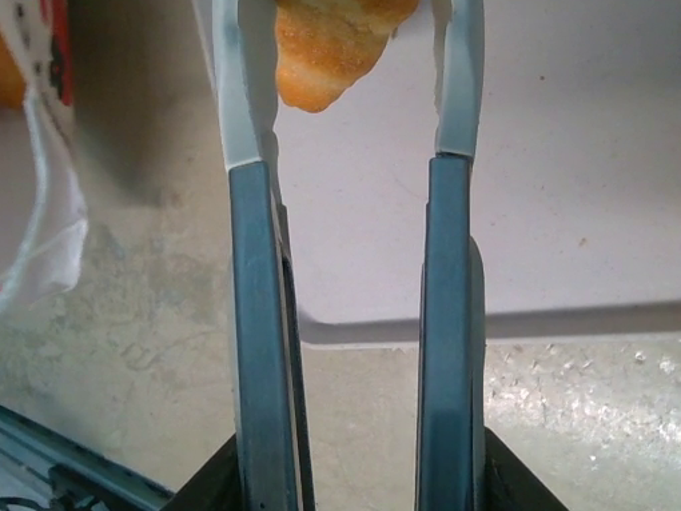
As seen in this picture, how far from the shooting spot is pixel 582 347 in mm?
184

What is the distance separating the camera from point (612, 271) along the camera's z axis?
171 mm

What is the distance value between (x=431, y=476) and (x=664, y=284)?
0.128 metres

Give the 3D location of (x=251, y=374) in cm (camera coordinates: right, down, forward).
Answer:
(-1.3, 1.8, 7.9)

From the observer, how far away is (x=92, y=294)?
40.2 cm

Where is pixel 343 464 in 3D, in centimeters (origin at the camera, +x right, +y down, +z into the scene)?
(0.2, 10.9, 26.7)

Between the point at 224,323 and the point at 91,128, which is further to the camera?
the point at 91,128

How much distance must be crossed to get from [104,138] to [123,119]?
0.090ft

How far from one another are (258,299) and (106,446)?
0.426 meters

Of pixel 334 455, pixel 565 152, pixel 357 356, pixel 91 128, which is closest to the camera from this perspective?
pixel 565 152

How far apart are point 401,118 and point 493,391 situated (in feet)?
0.382

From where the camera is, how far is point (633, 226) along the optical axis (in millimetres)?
165

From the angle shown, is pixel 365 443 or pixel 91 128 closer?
pixel 365 443

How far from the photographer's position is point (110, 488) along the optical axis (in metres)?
0.434

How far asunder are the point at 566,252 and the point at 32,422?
564 millimetres

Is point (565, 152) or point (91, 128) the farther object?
point (91, 128)

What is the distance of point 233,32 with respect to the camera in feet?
0.306

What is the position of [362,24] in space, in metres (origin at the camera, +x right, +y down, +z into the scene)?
(0.005, -0.054, 0.123)

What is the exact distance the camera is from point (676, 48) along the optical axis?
0.496 feet

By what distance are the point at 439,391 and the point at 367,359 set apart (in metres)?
0.171

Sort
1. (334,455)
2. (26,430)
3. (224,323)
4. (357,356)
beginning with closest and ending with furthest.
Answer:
(357,356) → (334,455) → (224,323) → (26,430)

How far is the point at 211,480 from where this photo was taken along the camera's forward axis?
72 mm

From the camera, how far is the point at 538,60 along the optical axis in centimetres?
17.6
